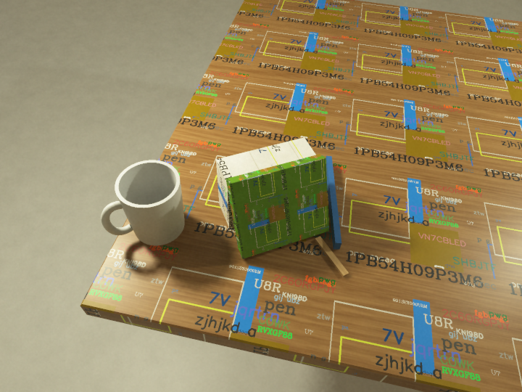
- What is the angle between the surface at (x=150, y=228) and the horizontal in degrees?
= 87
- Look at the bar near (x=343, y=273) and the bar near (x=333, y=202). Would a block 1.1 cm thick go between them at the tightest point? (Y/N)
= N
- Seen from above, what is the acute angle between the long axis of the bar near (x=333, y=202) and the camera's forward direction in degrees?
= 1
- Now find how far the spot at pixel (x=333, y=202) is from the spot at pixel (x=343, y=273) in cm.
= 10.7
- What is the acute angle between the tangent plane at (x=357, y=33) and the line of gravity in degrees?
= 90
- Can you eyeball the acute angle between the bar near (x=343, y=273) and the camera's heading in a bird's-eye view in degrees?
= 32
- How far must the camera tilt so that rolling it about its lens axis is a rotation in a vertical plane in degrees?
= 50
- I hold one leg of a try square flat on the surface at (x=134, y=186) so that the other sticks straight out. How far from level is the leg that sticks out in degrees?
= 3
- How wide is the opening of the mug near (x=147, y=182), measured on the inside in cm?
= 6.8
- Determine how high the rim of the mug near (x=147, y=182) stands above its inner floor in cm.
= 8.2
